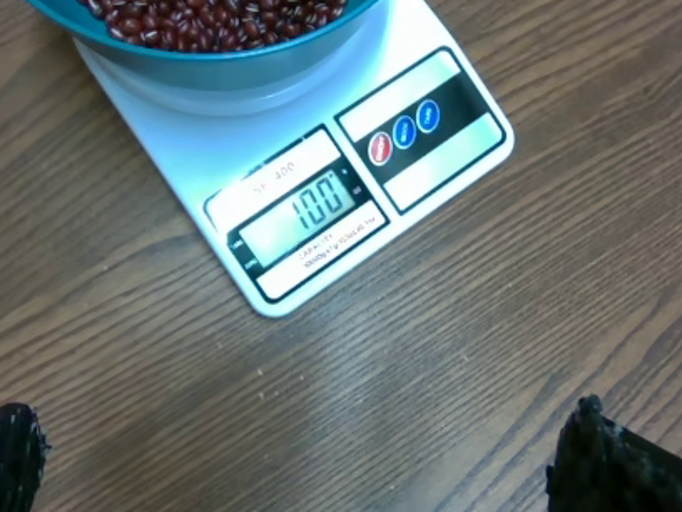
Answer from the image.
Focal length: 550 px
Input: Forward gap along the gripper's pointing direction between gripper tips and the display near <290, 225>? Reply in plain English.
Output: Ignoring sideways offset, the display near <290, 225> is ahead of the fingertips along the approach axis by 0.154 meters.
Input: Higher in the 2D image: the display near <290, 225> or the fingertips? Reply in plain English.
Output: The display near <290, 225> is higher in the 2D image.
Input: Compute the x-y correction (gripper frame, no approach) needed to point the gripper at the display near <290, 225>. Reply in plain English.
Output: The sideways and vertical offset from the gripper's axis to the display near <290, 225> is 0.008 meters to the left and 0.028 meters down.
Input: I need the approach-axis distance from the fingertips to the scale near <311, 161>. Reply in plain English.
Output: Depth-wise, along the approach, the scale near <311, 161> lies in front of the fingers by 0.169 meters.
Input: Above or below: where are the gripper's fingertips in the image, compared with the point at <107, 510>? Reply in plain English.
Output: The gripper's fingertips appear above the point at <107, 510> in the image.
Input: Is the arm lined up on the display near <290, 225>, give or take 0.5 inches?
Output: No.
